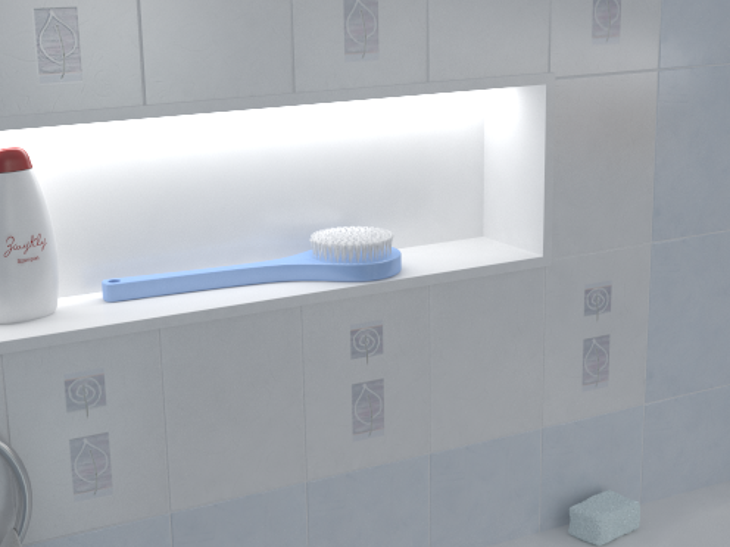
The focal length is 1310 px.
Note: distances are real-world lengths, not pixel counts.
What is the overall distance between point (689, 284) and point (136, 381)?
116cm

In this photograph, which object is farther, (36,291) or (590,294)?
(590,294)

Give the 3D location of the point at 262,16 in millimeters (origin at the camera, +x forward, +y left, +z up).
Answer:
(2059, 161, 404)

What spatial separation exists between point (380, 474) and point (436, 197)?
21.5 inches

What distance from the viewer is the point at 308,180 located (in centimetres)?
237

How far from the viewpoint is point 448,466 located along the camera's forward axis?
7.95 feet

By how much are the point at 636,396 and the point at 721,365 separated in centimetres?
22

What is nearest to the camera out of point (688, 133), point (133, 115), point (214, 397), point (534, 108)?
point (133, 115)

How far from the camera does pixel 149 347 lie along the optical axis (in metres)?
2.08

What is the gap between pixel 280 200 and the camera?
235 cm

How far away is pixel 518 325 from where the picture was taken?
2.43 metres

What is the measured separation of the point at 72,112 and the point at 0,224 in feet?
0.71

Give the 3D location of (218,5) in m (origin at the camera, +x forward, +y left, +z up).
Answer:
(2.02, 0.23, 0.41)

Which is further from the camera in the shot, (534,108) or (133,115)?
(534,108)

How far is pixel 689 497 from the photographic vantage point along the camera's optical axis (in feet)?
8.90

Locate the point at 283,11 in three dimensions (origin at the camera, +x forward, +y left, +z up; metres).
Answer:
(2.07, 0.13, 0.42)

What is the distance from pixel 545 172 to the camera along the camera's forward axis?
238 centimetres

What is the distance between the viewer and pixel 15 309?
2042mm

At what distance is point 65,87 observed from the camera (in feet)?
6.33

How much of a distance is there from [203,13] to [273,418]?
2.25ft

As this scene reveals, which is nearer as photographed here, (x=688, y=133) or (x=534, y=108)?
(x=534, y=108)

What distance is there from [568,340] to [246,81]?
84 centimetres

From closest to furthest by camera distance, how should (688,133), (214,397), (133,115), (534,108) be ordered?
(133,115), (214,397), (534,108), (688,133)
